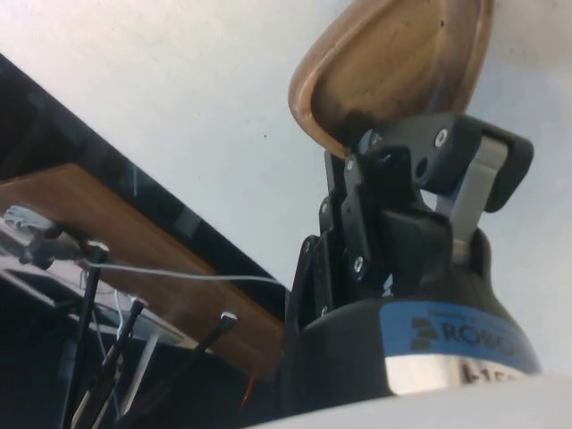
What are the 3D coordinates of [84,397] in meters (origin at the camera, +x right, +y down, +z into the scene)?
(-0.371, 0.316, 1.000)

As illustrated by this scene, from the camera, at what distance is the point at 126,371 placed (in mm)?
1413

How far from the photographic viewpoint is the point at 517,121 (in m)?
0.299

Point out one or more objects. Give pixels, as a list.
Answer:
- cup (393,66)

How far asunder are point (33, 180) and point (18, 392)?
147.8cm

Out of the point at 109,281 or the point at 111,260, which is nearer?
the point at 111,260

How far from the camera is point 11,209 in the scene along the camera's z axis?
0.891 meters

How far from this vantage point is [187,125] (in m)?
0.425

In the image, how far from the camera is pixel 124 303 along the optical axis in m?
1.197

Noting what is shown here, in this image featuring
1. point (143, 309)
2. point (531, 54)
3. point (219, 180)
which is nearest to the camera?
point (531, 54)

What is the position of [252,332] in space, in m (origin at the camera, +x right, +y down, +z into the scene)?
(-0.066, 0.203, 1.015)

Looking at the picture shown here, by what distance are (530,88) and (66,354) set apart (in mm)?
827

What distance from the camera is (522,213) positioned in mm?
367

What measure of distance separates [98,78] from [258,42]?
6.23 inches

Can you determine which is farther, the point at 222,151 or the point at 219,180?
the point at 219,180

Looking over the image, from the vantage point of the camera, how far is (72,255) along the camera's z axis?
2.847 ft

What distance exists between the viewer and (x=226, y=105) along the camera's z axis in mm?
385

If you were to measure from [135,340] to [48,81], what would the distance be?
110.7cm
